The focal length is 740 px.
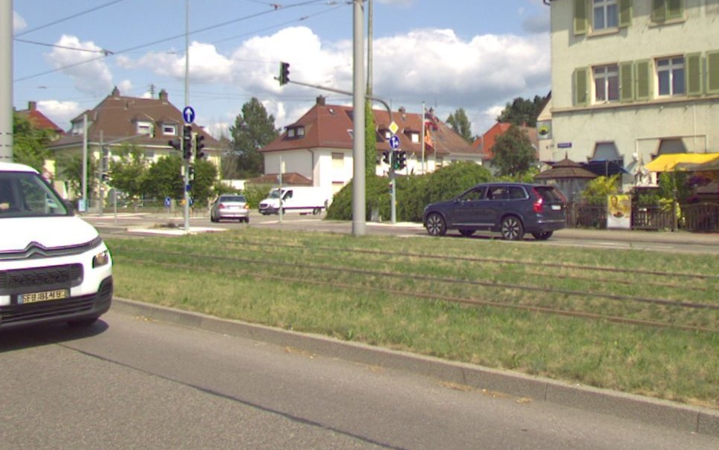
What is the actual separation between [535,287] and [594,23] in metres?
24.4

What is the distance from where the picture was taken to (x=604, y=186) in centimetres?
2649

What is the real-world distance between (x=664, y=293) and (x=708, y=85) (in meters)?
21.3

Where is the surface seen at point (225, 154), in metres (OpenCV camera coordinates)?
(-12.55, -6.55, 70.50)

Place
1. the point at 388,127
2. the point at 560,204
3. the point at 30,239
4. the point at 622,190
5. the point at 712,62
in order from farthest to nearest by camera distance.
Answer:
the point at 388,127, the point at 712,62, the point at 622,190, the point at 560,204, the point at 30,239

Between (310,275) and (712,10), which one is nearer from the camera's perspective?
(310,275)

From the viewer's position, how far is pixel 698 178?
2501 cm

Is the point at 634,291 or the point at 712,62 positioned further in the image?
the point at 712,62

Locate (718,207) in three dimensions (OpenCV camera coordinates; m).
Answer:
(13.18, -0.62, 26.45)

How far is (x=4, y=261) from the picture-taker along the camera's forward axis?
7329 mm

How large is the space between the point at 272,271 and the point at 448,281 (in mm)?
3175

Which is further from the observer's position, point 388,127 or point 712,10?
point 388,127

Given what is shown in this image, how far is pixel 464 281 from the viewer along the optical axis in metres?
10.6

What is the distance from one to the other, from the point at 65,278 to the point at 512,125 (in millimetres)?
59237

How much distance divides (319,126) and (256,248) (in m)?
59.2

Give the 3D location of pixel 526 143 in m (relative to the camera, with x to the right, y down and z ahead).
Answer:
(14.77, -6.97, 64.38)

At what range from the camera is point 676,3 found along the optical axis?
92.4ft

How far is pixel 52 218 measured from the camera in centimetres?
828

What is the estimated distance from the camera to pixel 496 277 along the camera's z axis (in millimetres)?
11154

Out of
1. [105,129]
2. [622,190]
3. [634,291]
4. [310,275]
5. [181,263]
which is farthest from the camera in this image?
[105,129]

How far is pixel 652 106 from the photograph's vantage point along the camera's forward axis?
29.0m

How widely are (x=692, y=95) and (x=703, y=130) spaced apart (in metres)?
1.37

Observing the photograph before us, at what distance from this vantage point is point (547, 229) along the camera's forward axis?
21.4 m
